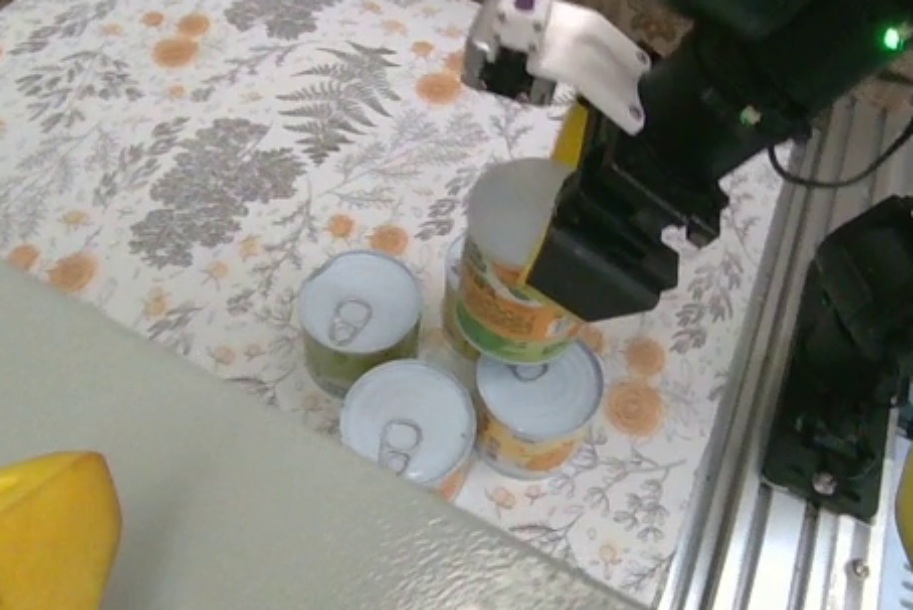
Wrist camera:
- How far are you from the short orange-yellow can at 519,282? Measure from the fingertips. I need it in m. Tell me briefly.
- Approximately 0.249 metres.
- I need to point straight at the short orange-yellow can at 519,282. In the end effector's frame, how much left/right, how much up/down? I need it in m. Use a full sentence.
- It's 0.010 metres to the right and 0.111 metres down in the gripper's frame.
